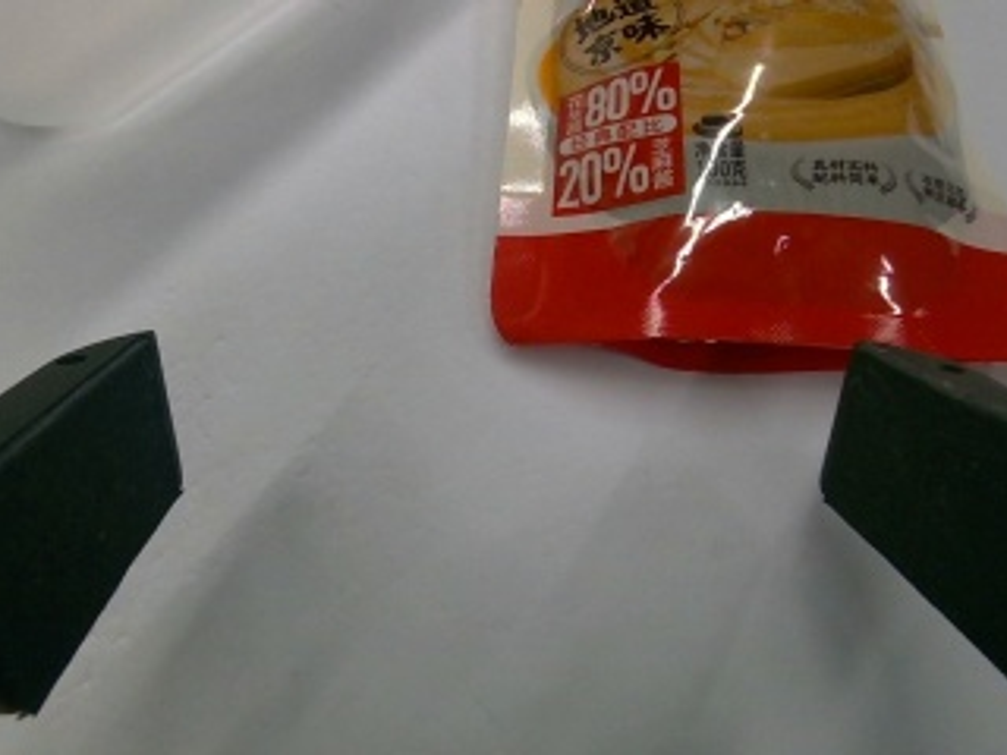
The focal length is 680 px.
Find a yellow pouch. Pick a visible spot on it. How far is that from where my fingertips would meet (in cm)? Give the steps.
Where the fingertips would meet: pixel (515, 416), depth ≈ 11.2 cm
Yellow pouch: pixel (734, 174), depth ≈ 11.2 cm
Ahead = object depth - fingertip depth = 11.2 - 11.2 = 0.0 cm
Right of the fingertips ≈ 3.6 cm
Down from the fingertips ≈ -4.0 cm
Straight-line distance = √(ahead² + right² + down²) = √(0.0² + 3.6² + (-4.0)²) = 5.4 cm
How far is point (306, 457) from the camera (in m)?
0.116
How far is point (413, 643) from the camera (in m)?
0.102
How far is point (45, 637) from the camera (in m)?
0.066
